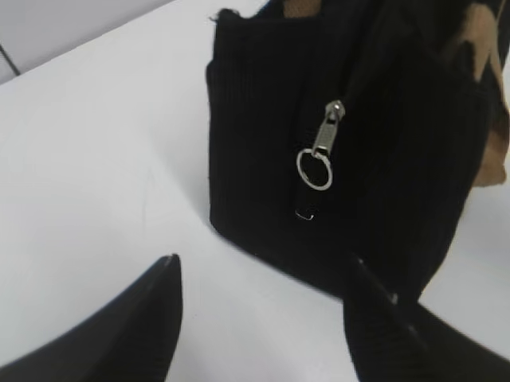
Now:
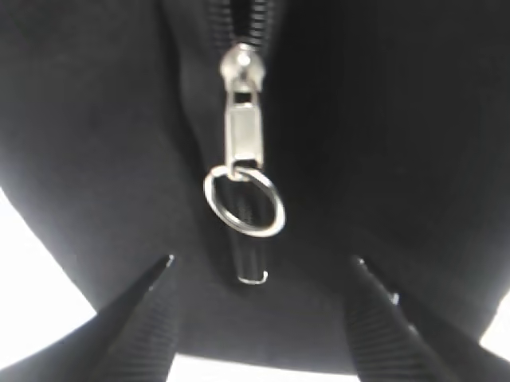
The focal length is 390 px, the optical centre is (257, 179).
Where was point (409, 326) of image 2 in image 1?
on the gripper
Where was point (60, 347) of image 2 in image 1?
on the gripper
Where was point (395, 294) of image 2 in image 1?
on the gripper
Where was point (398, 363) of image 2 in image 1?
on the gripper
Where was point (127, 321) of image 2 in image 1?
on the gripper
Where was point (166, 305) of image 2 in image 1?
on the gripper
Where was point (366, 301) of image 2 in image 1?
on the gripper
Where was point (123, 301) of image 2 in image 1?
on the gripper
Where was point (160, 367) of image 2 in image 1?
on the gripper
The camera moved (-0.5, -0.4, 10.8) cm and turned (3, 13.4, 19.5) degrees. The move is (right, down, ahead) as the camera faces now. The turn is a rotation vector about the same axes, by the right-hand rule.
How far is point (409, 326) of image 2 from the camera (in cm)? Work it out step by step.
Same point in image 1: it moves with the camera, so can't triangulate
Depth by eye ≈ 8.0 cm
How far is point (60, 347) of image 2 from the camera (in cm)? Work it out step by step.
Same point in image 1: it moves with the camera, so can't triangulate
Depth by eye ≈ 7.2 cm
